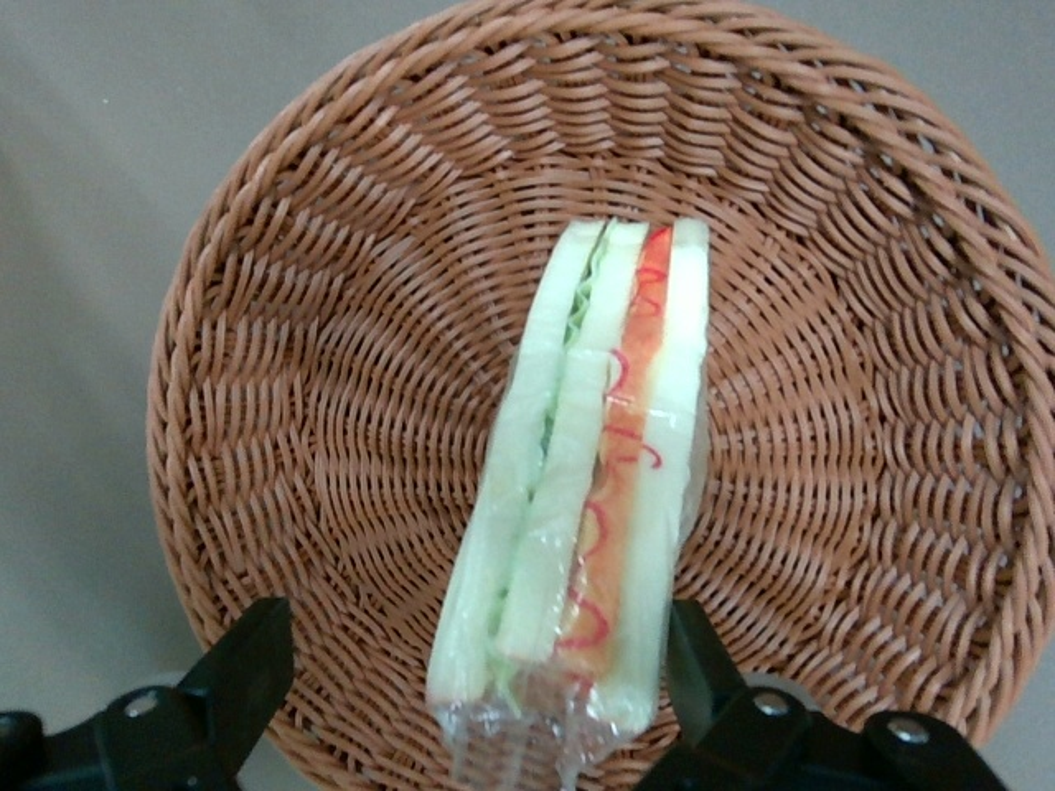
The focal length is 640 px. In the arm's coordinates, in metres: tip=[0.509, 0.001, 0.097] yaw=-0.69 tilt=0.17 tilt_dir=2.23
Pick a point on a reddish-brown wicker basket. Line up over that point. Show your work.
Reddish-brown wicker basket: at (315, 414)
Spot straight below the gripper: (484, 608)
Offset right in the picture ≈ -0.089 m
Offset up in the picture ≈ 0.037 m
Picture right, in the arm's axes = (cos(yaw), sin(yaw)) = (cos(-0.69), sin(-0.69)) = (0.771, -0.637)
Picture up, in the arm's axes = (-sin(yaw), cos(yaw)) = (0.637, 0.771)
Move = offset right × picture right + offset up × picture up = -0.089 × (0.771, -0.637) + 0.037 × (0.637, 0.771) = (-0.045, 0.085) m
Target = tip + move = (0.509, 0.001) + (-0.045, 0.085) = (0.464, 0.086) m
Length of the move = √((-0.045)² + 0.085²) = 0.096 m
Lined up to begin with (within 0.02 m)? 0.096 ≥ 0.02, so no
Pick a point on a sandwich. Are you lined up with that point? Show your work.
Sandwich: at (586, 496)
Spot straight below the gripper: (484, 608)
Offset right in the picture ≈ 0.027 m
Offset up in the picture ≈ 0.031 m
Picture right, in the arm's axes = (cos(yaw), sin(yaw)) = (cos(-0.69), sin(-0.69)) = (0.771, -0.637)
Picture up, in the arm's axes = (-sin(yaw), cos(yaw)) = (0.637, 0.771)
Move = offset right × picture right + offset up × picture up = 0.027 × (0.771, -0.637) + 0.031 × (0.637, 0.771) = (0.041, 0.007) m
Target = tip + move = (0.509, 0.001) + (0.041, 0.007) = (0.550, 0.008) m
Length of the move = √(0.041² + 0.007²) = 0.042 m
Lined up (within 0.02 m)? 0.042 ≥ 0.02, so no
